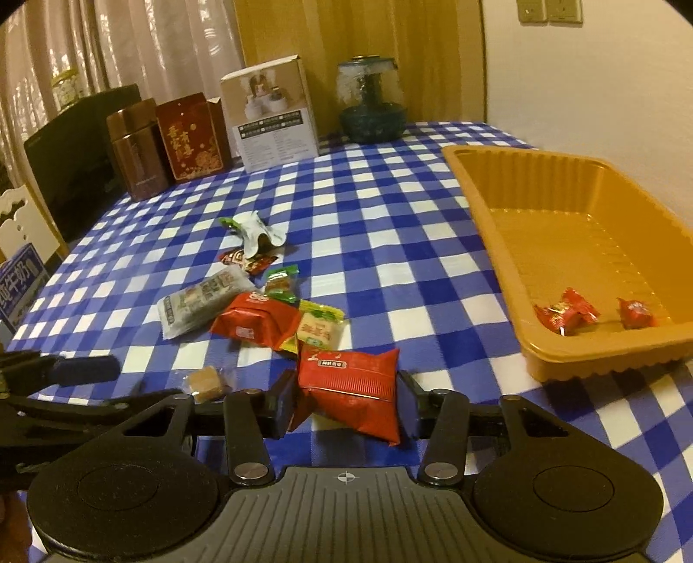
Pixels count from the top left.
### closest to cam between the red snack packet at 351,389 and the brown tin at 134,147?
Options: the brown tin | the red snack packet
the red snack packet

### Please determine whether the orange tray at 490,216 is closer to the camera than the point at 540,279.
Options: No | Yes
Yes

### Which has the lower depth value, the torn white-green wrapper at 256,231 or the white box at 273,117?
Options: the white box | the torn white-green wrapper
the torn white-green wrapper

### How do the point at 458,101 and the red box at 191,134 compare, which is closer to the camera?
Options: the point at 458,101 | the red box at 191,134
the red box at 191,134

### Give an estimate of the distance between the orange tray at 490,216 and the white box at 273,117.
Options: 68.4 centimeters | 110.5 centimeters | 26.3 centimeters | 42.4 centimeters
42.4 centimeters

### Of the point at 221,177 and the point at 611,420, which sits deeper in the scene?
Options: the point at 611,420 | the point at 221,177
the point at 221,177

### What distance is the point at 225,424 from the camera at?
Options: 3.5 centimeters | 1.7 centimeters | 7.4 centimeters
7.4 centimeters

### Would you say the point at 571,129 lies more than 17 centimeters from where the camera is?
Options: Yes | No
Yes

